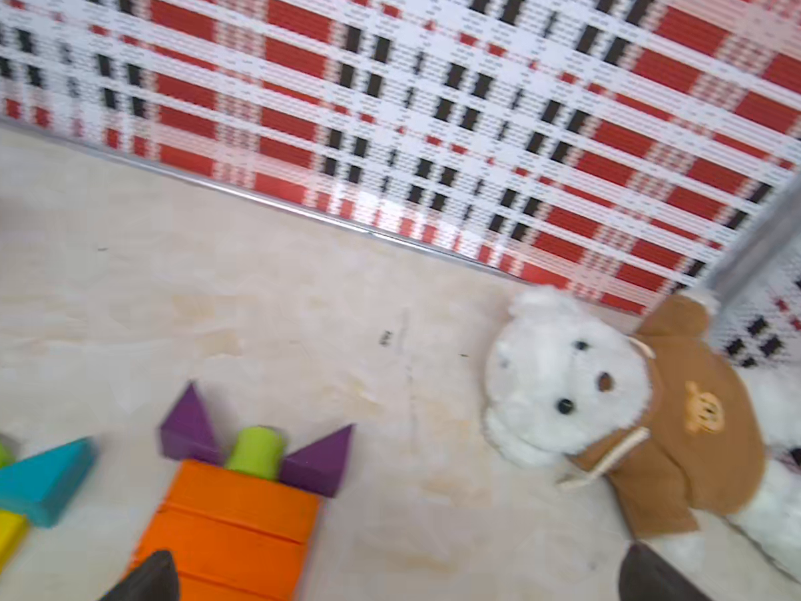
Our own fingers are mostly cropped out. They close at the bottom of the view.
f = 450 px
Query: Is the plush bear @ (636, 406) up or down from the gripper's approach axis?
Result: down
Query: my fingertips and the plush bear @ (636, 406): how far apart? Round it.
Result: roughly 29 cm
